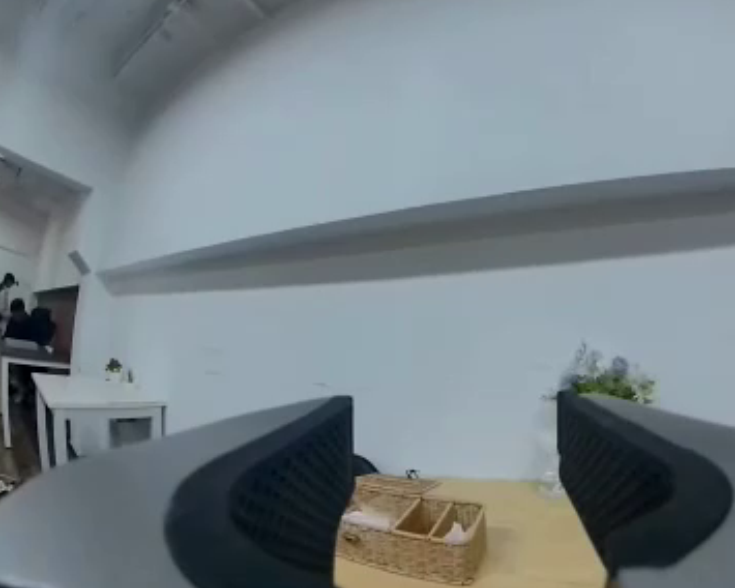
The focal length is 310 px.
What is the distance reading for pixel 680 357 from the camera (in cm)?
52.3

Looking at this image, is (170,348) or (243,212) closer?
(243,212)

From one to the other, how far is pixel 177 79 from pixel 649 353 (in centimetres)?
341.1

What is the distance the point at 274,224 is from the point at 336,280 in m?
0.283

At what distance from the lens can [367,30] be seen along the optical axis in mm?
1052

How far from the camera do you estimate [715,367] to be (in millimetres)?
467

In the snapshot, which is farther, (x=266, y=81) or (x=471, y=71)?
(x=266, y=81)

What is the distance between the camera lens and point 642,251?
0.593m

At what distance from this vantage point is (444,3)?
87.1 centimetres

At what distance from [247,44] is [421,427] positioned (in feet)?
7.390

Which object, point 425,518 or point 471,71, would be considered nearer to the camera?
point 425,518

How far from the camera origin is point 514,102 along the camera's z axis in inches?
26.62

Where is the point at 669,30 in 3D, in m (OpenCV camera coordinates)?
(0.843, -0.767, 0.430)

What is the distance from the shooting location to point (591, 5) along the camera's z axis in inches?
22.34

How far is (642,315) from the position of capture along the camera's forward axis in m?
0.585

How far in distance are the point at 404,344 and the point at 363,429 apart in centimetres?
29.9

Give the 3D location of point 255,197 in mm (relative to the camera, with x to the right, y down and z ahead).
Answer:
(-430, -349, 1154)
